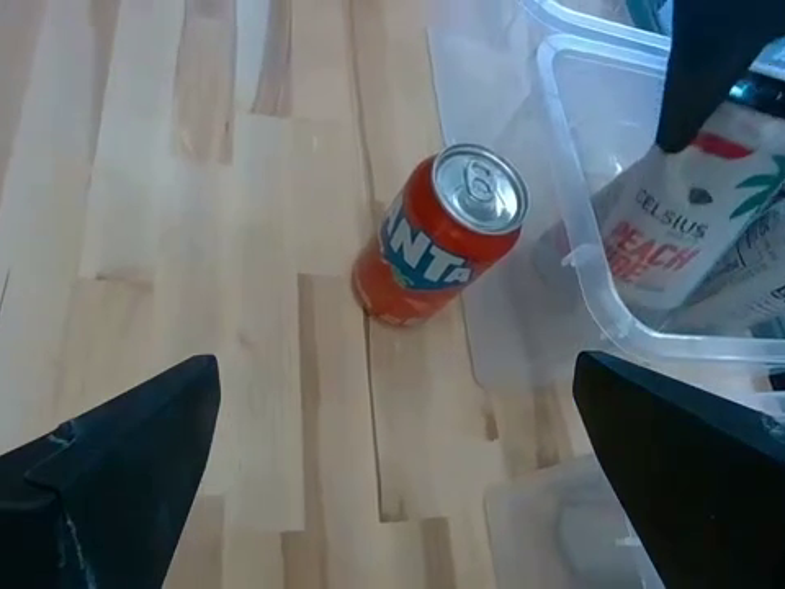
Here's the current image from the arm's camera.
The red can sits 15.9 cm from the gripper's fingertips.
